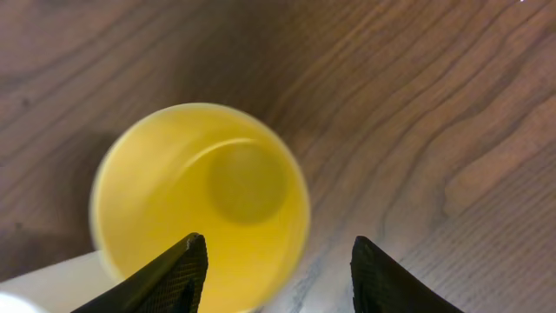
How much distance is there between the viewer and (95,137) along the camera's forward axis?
19.1 centimetres

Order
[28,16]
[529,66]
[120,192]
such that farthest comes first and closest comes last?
1. [28,16]
2. [529,66]
3. [120,192]

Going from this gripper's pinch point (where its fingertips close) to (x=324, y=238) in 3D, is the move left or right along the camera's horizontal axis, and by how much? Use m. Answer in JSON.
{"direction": "right", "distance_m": 0.031}

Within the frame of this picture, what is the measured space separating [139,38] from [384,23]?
15.7 centimetres

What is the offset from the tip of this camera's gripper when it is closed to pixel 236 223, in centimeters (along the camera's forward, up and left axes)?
(8.1, -0.8, 2.4)

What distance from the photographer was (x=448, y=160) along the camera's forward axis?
167 millimetres

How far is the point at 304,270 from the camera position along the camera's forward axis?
0.583 feet

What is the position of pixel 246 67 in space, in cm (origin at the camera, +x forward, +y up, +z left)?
(17.9, 5.6, 1.8)

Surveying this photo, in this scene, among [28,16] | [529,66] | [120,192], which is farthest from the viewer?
[28,16]

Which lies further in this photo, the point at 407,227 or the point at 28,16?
the point at 28,16

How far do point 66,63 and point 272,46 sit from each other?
143mm

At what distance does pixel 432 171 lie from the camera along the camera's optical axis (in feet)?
0.55

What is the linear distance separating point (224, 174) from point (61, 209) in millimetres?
123

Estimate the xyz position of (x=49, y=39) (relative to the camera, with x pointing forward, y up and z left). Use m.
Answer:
(0.193, 0.080, 0.156)

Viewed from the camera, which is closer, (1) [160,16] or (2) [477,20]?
(2) [477,20]

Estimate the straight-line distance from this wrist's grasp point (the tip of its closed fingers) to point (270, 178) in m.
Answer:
0.08

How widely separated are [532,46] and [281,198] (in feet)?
0.56

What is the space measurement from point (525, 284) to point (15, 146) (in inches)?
13.48

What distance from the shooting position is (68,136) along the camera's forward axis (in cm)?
19.4

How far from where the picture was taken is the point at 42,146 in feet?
0.64

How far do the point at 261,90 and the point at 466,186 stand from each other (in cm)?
13.6

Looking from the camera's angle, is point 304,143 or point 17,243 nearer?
point 304,143

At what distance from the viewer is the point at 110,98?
7.45 inches

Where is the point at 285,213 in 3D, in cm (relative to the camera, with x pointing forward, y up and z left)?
(17.3, -3.6, -0.6)

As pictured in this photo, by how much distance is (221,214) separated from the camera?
0.578 feet

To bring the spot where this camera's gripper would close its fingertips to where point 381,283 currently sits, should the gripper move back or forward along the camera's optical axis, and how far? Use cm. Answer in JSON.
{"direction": "back", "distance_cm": 2.1}

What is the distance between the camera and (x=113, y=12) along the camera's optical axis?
0.615ft
